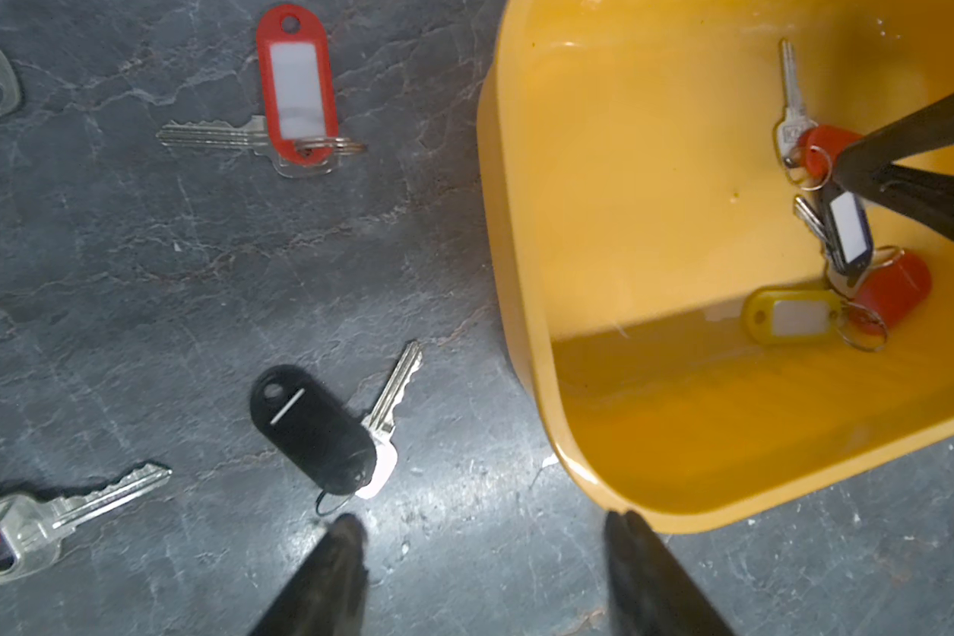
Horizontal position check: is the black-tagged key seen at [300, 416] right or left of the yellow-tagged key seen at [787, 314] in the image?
left
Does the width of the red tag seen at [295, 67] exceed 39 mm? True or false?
false
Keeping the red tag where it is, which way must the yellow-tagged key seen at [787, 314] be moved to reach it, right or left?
left
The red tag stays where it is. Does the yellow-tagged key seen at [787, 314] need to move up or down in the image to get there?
up
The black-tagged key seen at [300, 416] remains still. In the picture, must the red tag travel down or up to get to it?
down
